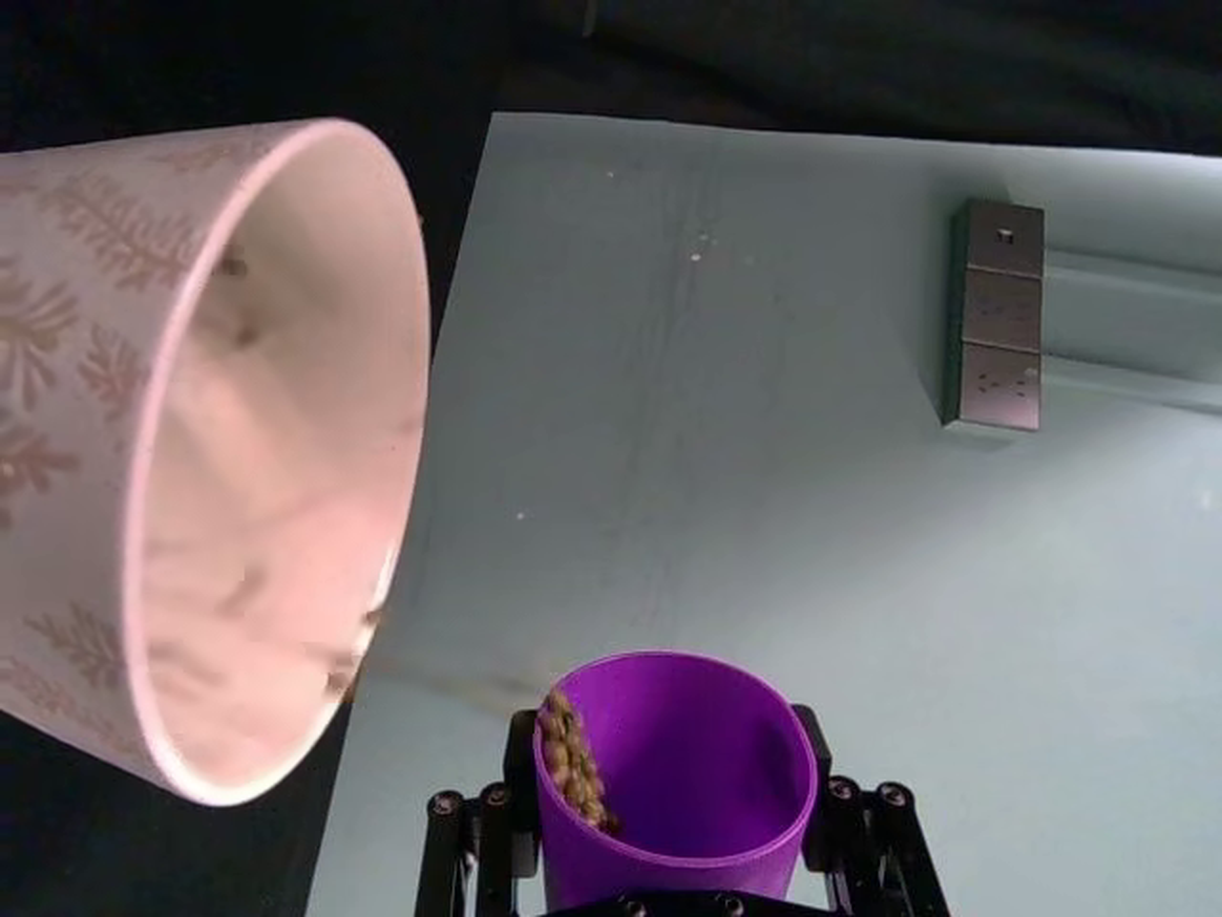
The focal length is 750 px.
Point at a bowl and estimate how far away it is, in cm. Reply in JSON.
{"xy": [79, 249], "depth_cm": 10.3}
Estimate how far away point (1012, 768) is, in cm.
72.6
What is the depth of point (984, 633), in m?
0.756
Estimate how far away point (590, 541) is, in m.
0.767
